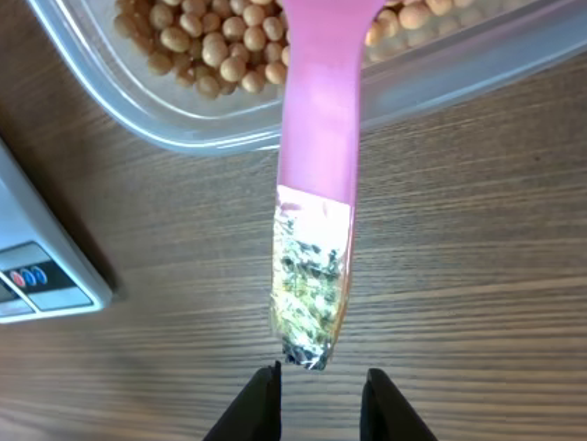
(1) Can you tell how far the surface at x=160, y=135 is from the camera? (in mm)
Solution: 125
(2) Does the surface at x=101, y=228 fall at a range of less than 400 millimetres from the camera?
Solution: yes
(3) what depth is the surface at x=74, y=153 at
(in mm)
Solution: 256
(4) Need to know the nearer one: the surface at x=153, y=213 or the surface at x=90, y=371.
Solution: surface at x=153, y=213
(5) What's the depth of the surface at x=207, y=300 in this frame? (in mm)
Solution: 275
(6) What is the distance between the camera and the surface at x=25, y=325? (in mm)
Solution: 393
(7) Estimate, in the real 3D scene, the distance from the surface at x=101, y=228 to the surface at x=90, y=371. (in mm)
Solution: 174
